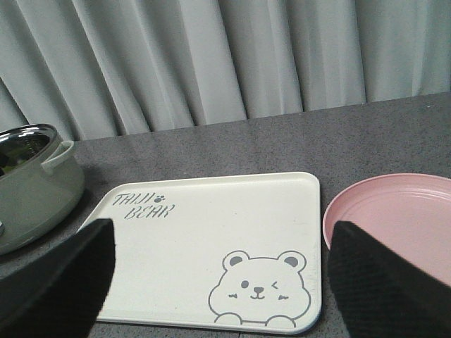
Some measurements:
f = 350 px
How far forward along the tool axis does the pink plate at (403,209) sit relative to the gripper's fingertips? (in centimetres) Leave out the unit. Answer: 29.2
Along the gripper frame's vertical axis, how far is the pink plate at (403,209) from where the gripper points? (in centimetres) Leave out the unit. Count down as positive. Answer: 15.2
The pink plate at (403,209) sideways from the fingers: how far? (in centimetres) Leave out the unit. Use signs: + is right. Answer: 23.1
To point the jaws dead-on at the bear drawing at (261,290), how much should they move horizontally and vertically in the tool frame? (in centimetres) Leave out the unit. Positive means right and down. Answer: 4.3, 21.5
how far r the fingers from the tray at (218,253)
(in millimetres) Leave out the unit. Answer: 360
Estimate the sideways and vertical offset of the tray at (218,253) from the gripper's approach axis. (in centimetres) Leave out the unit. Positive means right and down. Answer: -0.6, 21.5
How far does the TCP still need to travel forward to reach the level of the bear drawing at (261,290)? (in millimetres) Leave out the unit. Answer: 218
